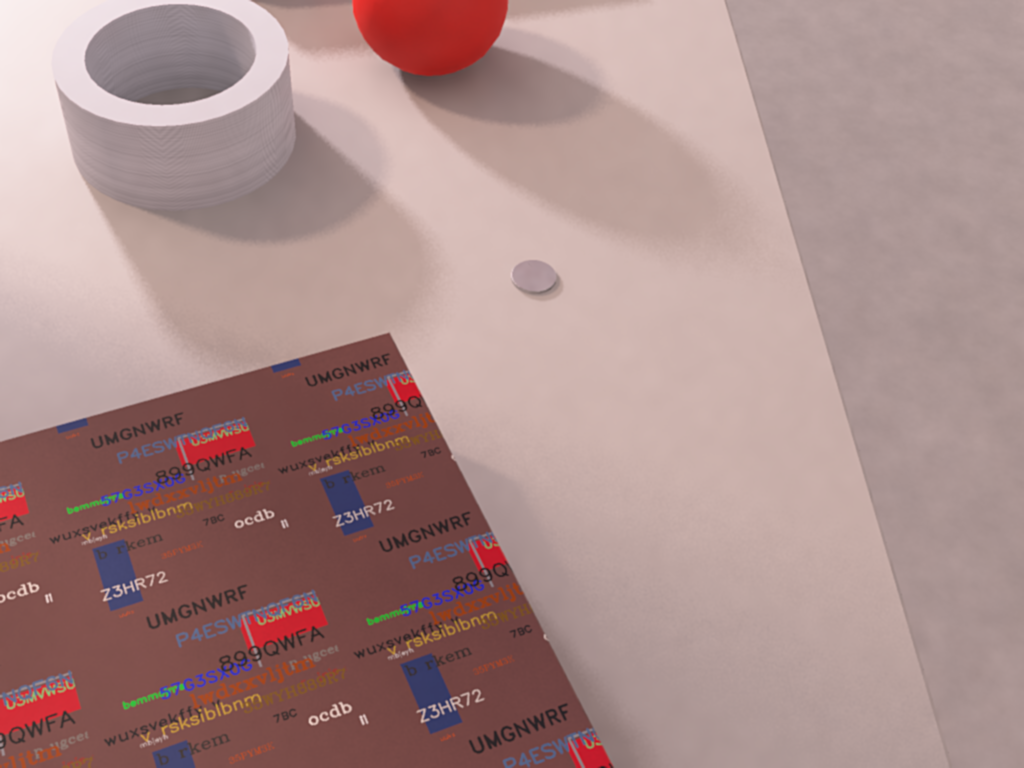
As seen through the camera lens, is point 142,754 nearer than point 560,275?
Yes

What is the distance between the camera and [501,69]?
718 millimetres

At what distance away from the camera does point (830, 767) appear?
473 mm

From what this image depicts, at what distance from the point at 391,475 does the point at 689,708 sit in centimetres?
13.0

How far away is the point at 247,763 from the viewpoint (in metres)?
0.407

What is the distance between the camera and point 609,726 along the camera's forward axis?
1.572ft

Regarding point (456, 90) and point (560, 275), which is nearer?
point (560, 275)

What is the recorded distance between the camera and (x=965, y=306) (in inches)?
70.85

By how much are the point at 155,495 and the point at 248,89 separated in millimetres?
226

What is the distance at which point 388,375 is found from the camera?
507 mm

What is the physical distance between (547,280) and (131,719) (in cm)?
27.8

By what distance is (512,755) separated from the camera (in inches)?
16.23

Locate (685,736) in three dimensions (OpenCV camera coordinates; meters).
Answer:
(0.059, 0.119, 0.478)

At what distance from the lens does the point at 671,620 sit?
50.8 centimetres

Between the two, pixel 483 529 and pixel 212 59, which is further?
pixel 212 59

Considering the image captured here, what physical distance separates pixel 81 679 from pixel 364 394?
0.138 m

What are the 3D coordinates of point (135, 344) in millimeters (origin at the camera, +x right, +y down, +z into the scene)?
(-155, -16, 584)

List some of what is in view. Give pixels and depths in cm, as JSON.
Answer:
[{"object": "coin", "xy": [533, 277], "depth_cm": 61.7}]
